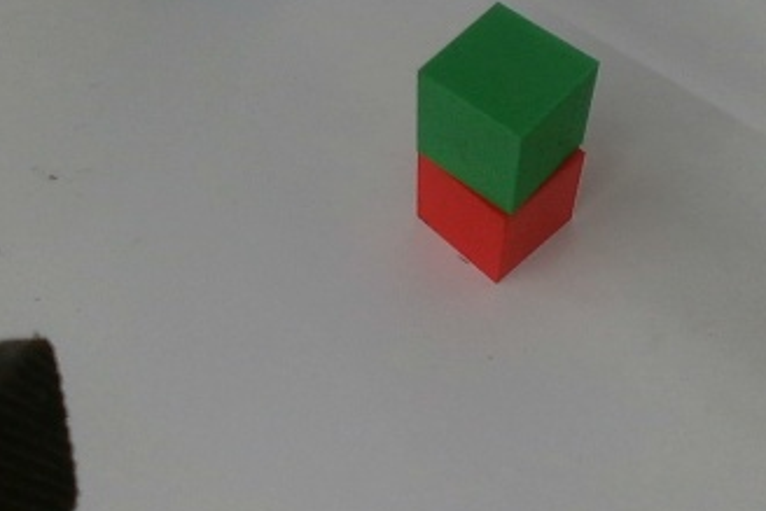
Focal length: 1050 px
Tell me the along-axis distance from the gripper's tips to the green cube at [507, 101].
26.4 cm along the approach axis.
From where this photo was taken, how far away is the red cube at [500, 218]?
It's roughly 41.3 cm from the lens.
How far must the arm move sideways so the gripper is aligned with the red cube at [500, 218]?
Around 3.0 cm right.
